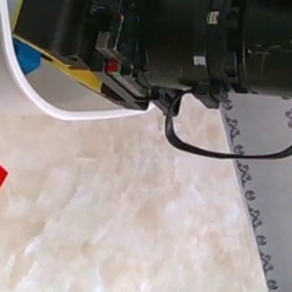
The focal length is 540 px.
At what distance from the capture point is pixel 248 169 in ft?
2.314

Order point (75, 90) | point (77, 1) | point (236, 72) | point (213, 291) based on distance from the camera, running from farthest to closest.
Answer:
point (213, 291), point (75, 90), point (77, 1), point (236, 72)

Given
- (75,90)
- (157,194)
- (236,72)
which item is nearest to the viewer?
(236,72)

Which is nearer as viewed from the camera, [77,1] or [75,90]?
[77,1]

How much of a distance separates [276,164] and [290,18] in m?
0.459

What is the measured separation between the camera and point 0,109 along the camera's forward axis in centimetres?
36.3

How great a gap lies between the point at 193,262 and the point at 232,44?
32.0 centimetres

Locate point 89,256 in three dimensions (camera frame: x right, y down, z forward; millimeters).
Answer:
(-44, 84, 426)

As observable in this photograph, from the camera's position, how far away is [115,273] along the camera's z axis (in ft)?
1.467

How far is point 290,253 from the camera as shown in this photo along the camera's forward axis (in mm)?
705

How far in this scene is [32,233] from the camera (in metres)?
0.384

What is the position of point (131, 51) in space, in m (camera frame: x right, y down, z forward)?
(-0.008, -0.049, 0.279)

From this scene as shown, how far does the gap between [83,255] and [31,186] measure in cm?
7.2

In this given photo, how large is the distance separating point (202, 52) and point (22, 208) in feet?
0.600

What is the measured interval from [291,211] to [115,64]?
18.29 inches

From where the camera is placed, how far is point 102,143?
1.479 feet

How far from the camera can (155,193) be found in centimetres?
50.0

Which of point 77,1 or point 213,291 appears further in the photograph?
point 213,291

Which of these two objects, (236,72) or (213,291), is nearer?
(236,72)

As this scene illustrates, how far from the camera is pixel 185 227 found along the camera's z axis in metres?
0.531

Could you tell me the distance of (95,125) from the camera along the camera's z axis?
446 mm

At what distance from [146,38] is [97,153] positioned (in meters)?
0.178

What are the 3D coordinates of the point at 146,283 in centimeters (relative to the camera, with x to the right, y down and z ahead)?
(0.0, 11.5, 47.7)
